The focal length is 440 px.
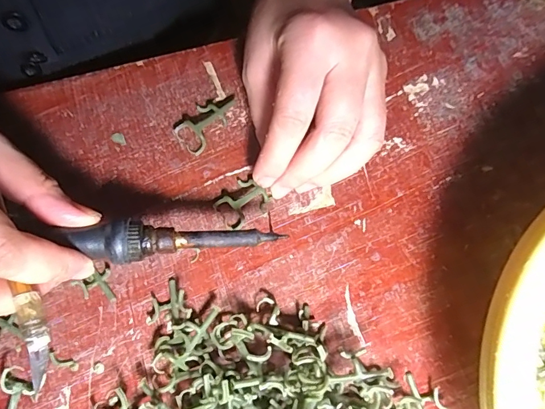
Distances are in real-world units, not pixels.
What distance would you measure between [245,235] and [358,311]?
0.273 ft

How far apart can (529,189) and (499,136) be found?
3.8 centimetres

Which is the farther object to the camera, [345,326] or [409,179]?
[409,179]

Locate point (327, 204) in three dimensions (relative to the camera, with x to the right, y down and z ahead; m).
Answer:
(0.033, 0.000, 0.265)

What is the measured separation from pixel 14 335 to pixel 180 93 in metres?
0.168

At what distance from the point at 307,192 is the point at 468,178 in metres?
0.102

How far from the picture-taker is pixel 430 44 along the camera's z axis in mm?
301

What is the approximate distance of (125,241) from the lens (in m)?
0.202

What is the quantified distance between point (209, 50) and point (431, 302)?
20.7 cm

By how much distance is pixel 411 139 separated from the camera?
28.1 centimetres

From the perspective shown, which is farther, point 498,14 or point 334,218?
point 498,14

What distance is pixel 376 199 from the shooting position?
26.8 cm

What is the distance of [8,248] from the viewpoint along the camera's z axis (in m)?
0.161

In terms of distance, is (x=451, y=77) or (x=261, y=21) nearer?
(x=261, y=21)

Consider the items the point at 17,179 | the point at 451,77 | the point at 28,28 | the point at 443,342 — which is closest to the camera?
the point at 17,179

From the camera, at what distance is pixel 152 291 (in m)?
0.239

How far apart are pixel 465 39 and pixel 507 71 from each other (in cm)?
3.5

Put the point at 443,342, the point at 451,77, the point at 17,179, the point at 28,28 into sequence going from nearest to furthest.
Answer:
the point at 17,179 → the point at 28,28 → the point at 443,342 → the point at 451,77

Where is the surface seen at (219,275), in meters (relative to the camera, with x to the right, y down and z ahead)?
(-0.030, 0.041, 0.246)

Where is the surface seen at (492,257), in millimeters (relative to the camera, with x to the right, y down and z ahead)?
(130, 31, 266)

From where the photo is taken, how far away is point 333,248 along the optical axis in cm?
25.7

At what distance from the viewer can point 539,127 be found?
293 millimetres

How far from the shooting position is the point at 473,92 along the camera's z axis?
29.4 centimetres
